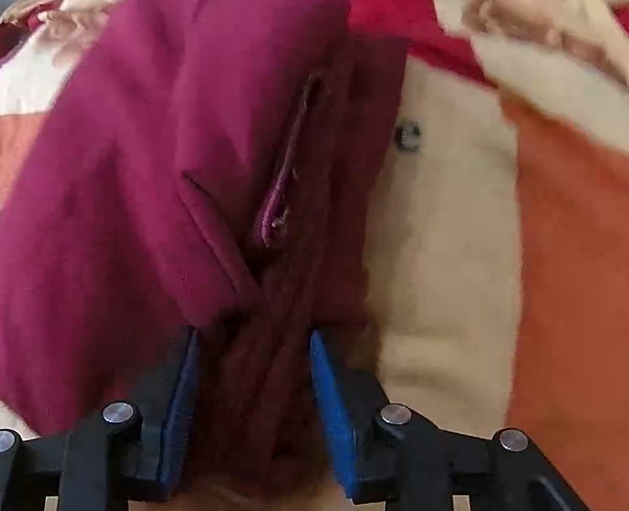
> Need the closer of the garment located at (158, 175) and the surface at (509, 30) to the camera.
the garment located at (158, 175)
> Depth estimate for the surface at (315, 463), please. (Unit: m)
0.132 m
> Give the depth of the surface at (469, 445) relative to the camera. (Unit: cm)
7.5 cm
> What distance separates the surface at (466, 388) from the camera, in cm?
13.9 cm
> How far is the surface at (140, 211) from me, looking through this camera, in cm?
13.0 cm
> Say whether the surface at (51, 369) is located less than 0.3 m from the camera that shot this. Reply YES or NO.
YES
